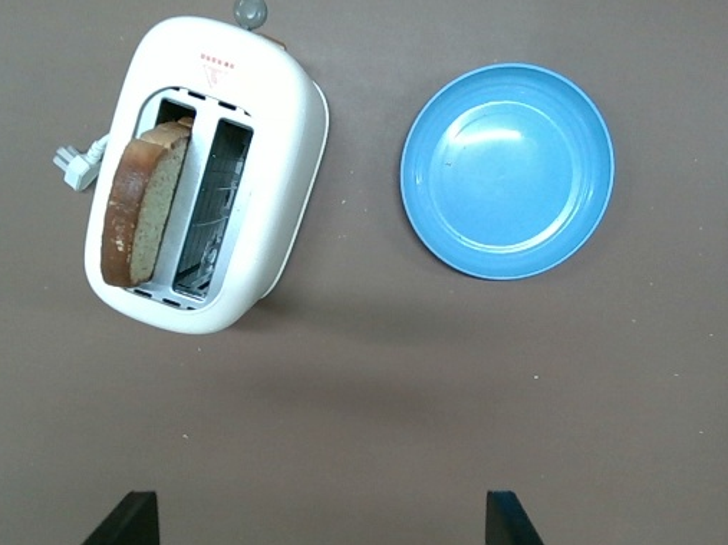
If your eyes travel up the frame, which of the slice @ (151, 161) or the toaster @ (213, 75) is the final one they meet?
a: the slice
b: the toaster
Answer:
b: the toaster
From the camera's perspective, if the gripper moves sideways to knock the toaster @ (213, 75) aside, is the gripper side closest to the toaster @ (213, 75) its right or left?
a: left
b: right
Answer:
a: left
